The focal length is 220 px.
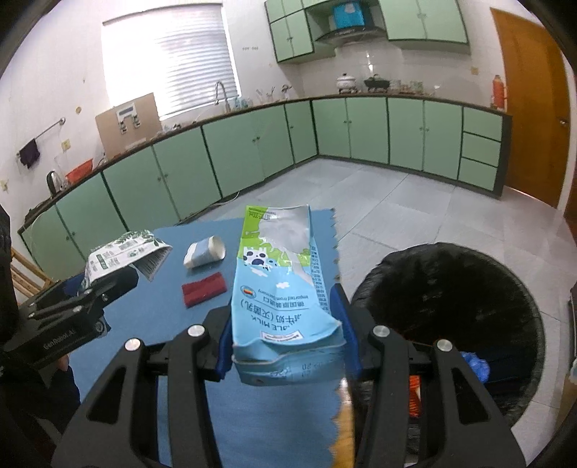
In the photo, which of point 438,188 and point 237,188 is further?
point 237,188

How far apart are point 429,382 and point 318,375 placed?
49 mm

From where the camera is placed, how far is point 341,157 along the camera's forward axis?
2.31 m

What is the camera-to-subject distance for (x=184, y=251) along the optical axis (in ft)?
1.59

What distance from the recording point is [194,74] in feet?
5.37

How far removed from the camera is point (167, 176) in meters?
1.44

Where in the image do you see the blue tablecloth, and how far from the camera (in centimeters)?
(155, 324), 31.5 centimeters

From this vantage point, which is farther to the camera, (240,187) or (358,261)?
(240,187)

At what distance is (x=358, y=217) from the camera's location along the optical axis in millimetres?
1366

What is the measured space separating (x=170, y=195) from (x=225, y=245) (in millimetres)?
1341

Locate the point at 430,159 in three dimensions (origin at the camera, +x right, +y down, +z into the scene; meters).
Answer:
(1.235, -0.669, 1.585)

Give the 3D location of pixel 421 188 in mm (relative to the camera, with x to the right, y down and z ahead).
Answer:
(1080, -388, 1556)

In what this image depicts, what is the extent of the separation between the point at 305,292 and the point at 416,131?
6.639 feet

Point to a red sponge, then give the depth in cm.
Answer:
[203, 289], 35.7 cm

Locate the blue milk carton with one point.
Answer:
[285,288]

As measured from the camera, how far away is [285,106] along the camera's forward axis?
6.402ft

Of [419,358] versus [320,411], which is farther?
[320,411]

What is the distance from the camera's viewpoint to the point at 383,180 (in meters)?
1.78

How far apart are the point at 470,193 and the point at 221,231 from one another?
1922mm

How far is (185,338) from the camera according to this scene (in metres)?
0.07

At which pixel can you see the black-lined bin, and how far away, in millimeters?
(450, 305), 330 millimeters

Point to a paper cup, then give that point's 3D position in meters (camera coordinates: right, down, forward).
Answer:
(205, 252), at (-0.164, 0.033, 0.404)
